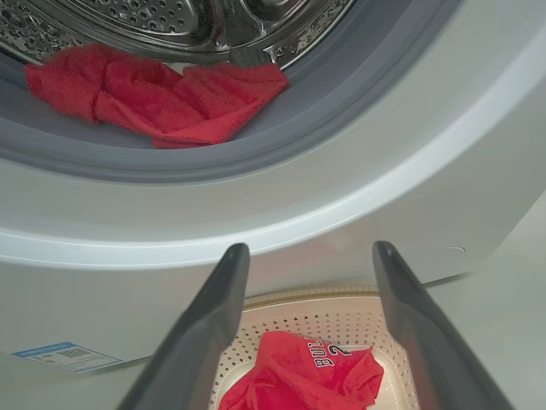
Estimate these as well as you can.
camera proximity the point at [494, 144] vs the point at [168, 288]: the point at [494, 144]
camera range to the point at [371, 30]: 186 mm
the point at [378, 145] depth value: 225 mm
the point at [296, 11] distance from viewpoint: 465 mm
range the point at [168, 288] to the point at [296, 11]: 420 mm
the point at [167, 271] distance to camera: 272 mm
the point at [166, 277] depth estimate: 276 mm
